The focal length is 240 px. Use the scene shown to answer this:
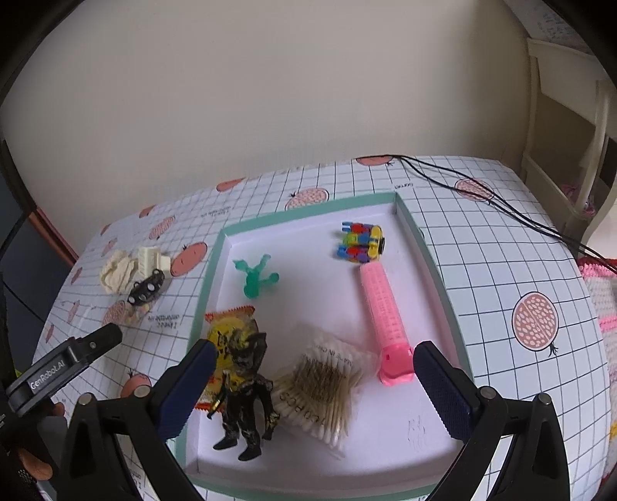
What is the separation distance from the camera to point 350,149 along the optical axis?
1.365 feet

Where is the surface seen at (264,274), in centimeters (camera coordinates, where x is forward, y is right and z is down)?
(26.4, -5.4, 0.3)

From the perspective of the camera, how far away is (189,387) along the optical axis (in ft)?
0.25

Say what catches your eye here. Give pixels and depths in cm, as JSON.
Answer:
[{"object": "tray", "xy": [421, 249], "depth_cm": 21.3}]

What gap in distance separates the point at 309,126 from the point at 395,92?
17.8 cm

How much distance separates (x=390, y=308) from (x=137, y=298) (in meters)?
0.31

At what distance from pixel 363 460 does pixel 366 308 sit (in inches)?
5.22

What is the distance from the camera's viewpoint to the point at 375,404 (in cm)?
15.8

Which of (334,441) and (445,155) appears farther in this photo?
(445,155)

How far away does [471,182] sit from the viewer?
290 mm

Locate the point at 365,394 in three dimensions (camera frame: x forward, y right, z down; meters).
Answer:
(0.165, 0.041, 0.095)

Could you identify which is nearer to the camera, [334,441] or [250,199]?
[334,441]

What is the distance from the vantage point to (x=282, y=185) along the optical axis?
0.39 m

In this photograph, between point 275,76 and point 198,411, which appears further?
point 275,76

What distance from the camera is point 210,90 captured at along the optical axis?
33.9cm

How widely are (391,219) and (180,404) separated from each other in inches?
10.89

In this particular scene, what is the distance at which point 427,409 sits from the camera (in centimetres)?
14.3

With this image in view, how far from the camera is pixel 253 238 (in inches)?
12.04
